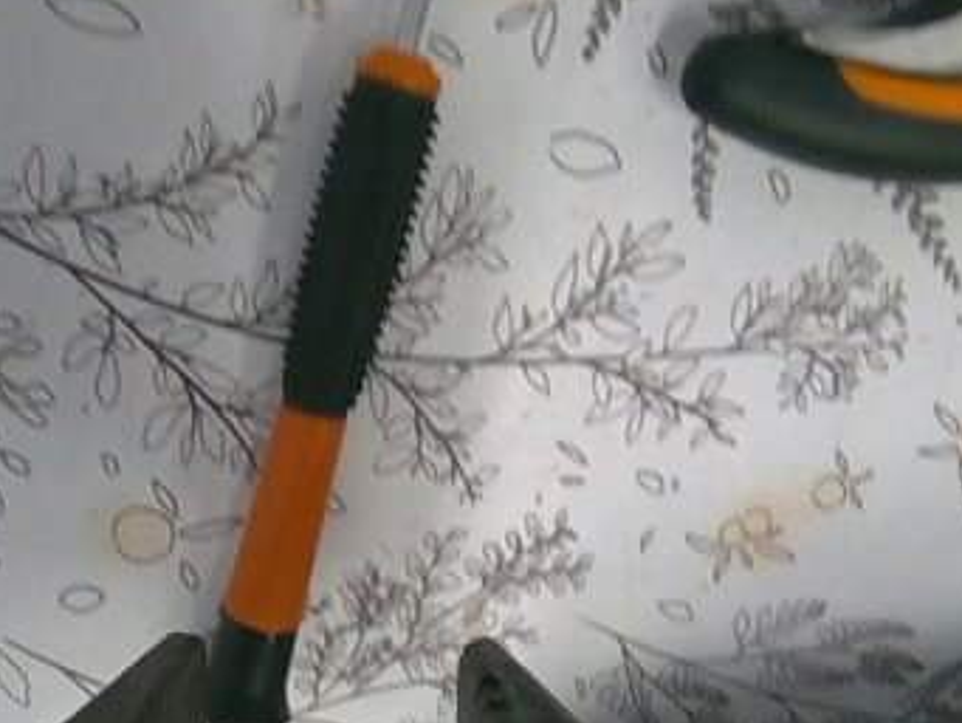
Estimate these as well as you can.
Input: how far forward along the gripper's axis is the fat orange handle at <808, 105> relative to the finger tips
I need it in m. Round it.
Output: 0.04 m
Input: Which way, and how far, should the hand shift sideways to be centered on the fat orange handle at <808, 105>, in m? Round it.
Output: Right: 0.06 m
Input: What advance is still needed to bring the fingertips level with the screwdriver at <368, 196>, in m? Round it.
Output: 0.04 m
